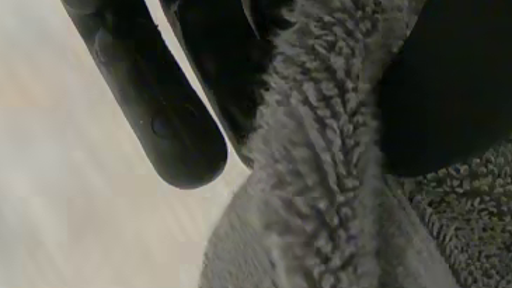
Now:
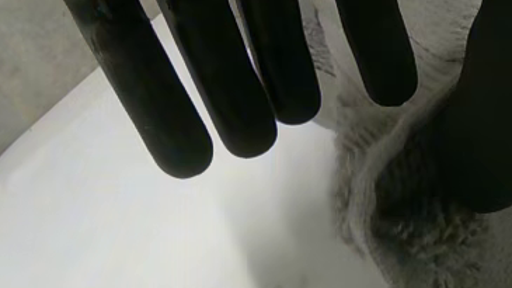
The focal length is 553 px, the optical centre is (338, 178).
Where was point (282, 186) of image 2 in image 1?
out of view
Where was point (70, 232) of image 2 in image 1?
out of view
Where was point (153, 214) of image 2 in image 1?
out of view
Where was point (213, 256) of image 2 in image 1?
out of view
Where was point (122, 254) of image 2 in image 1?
out of view
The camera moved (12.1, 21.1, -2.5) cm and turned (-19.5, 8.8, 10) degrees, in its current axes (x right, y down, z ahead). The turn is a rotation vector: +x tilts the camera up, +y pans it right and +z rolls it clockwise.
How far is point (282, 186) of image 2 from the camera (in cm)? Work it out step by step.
Same point in image 1: out of view, so can't triangulate
Depth ≈ 22.1 cm
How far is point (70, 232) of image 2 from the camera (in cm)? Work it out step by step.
Same point in image 1: out of view, so can't triangulate
Depth ≈ 33.1 cm
